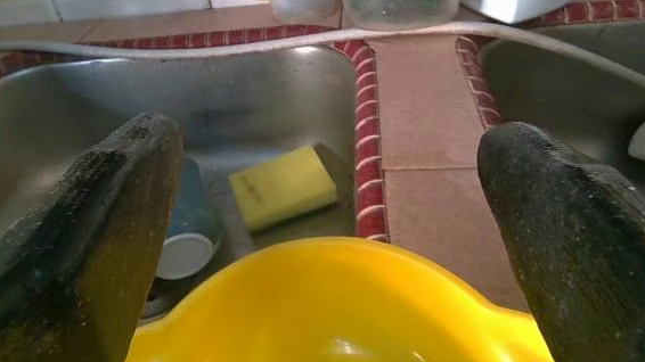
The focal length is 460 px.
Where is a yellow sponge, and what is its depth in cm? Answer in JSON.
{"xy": [292, 184], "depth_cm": 44.5}
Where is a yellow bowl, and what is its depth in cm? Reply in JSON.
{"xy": [311, 313], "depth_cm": 15.2}
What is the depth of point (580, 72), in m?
0.401
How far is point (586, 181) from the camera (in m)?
0.070
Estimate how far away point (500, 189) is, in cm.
9.2
